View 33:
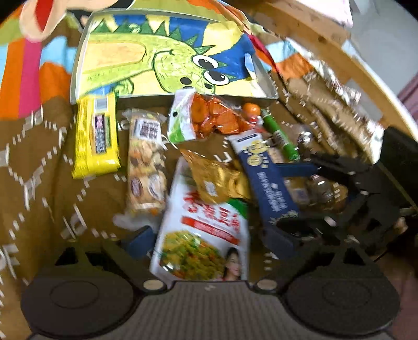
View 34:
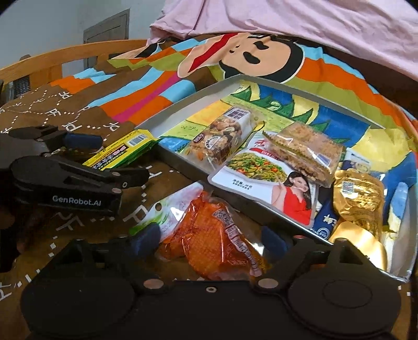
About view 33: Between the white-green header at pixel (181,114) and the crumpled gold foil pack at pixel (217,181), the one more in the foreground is the crumpled gold foil pack.
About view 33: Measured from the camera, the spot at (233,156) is 0.250 m away.
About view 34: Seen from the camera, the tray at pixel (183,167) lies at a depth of 0.201 m.
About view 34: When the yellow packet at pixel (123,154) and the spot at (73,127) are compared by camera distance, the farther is the spot at (73,127).
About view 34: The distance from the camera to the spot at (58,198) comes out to 0.093 m.
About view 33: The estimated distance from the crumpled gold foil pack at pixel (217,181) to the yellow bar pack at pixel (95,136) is 0.141 m.
